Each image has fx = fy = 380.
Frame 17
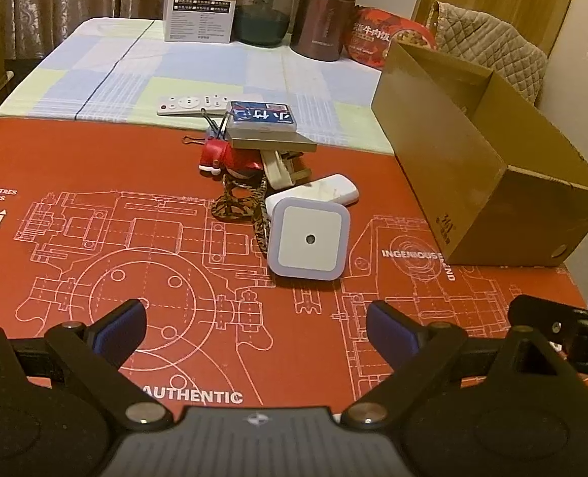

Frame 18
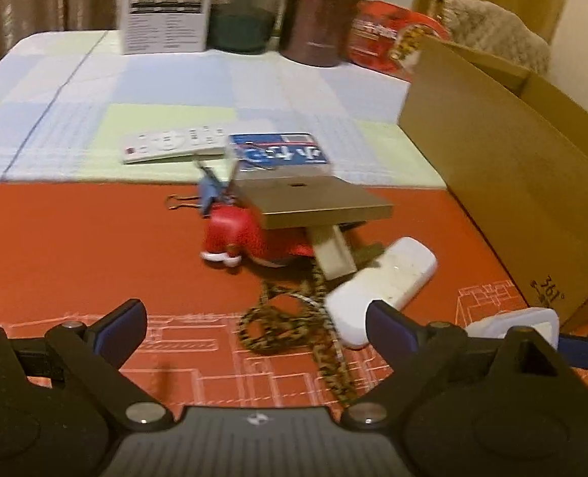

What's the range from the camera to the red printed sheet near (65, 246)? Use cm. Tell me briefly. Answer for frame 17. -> Looks like 29 cm.
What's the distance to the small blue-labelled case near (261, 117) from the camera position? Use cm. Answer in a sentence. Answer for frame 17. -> Its depth is about 44 cm.
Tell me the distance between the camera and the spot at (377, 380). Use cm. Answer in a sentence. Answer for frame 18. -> Its depth is about 21 cm.
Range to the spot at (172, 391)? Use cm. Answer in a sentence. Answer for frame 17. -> The camera is 23 cm from the spot at (172, 391).
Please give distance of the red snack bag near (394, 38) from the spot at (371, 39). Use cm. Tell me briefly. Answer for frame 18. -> About 4 cm.
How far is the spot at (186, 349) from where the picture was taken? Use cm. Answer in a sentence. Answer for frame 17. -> It's 26 cm away.
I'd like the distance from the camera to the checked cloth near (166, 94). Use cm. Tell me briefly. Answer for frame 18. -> Somewhere near 41 cm.
